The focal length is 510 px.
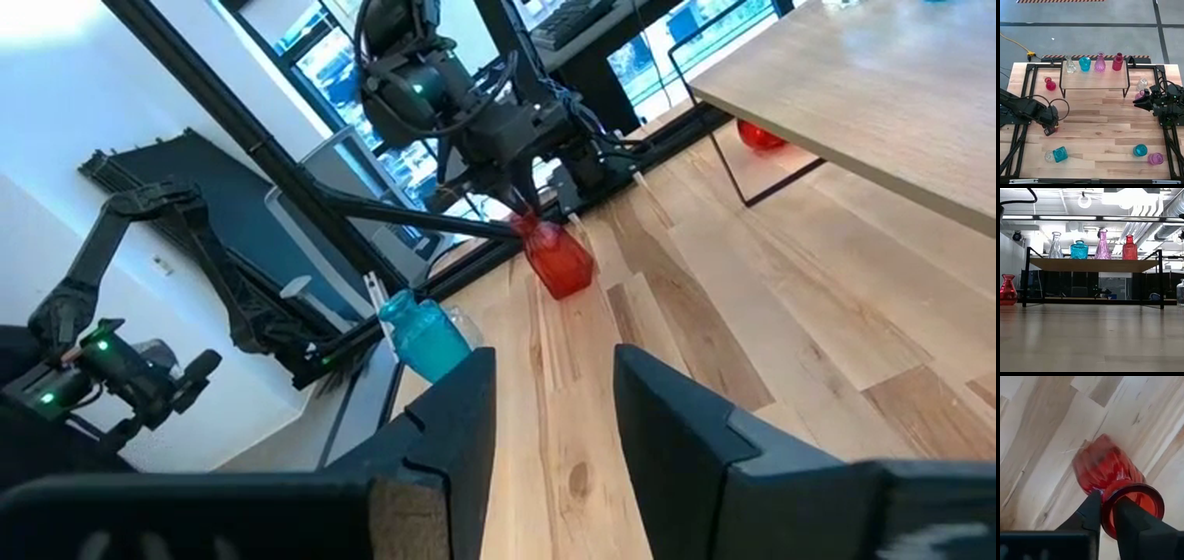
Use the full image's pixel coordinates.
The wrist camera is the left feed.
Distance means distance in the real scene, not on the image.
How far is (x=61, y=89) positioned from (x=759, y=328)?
145.73 inches

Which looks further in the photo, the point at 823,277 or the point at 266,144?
the point at 266,144

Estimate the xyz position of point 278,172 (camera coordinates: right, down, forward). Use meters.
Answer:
(-0.330, -0.156, 0.721)

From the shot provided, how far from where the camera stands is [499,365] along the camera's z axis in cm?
58.2

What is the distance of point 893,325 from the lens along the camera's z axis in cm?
32.6

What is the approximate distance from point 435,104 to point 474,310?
1.104 feet

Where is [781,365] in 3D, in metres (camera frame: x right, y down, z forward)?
(0.193, 0.059, 0.354)

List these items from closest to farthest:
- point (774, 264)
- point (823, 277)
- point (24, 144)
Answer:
point (823, 277) < point (774, 264) < point (24, 144)

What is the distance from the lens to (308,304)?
2.031m

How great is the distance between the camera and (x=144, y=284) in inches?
110.17

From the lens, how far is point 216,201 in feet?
10.171

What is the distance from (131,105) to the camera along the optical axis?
306.9cm

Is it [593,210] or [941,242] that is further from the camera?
[593,210]

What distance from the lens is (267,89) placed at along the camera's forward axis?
3.384 m

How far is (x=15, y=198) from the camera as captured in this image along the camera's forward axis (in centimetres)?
242.0

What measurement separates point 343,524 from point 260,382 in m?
3.588

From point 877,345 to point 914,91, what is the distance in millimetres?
159
